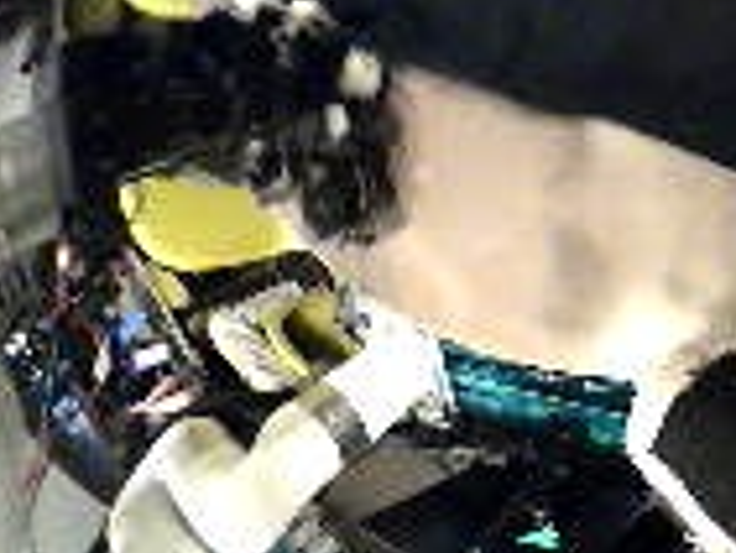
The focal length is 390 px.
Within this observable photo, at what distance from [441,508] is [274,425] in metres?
0.215

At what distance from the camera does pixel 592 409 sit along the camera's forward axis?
13.02 inches

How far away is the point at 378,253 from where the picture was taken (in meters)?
0.397

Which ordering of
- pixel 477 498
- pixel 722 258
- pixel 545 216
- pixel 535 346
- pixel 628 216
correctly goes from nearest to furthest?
pixel 722 258 → pixel 628 216 → pixel 545 216 → pixel 535 346 → pixel 477 498

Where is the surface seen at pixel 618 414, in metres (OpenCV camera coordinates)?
(0.234, 0.127, 0.306)

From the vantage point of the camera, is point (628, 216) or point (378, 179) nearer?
point (628, 216)

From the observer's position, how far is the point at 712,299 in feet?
0.559

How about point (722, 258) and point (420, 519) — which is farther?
point (420, 519)

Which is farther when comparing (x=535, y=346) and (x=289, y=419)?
(x=289, y=419)

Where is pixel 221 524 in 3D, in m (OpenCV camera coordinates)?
(-0.154, 0.213, 0.331)

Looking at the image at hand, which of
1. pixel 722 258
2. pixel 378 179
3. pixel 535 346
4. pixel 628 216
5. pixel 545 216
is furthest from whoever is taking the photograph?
pixel 378 179

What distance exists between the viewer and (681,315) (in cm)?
18.8

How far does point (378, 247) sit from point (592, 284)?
212mm

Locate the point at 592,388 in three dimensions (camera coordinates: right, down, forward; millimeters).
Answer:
(213, 104, 328)

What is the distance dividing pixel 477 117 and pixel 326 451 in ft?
1.110

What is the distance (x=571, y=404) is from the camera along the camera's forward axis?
351mm

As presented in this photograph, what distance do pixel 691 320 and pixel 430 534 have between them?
338 mm

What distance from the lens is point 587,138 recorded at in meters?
0.208

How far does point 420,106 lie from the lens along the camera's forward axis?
299mm

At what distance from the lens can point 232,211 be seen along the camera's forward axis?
1.101 metres

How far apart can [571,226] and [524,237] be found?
37mm

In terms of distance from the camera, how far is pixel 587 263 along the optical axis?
0.764ft

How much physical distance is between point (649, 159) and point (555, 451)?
309 mm
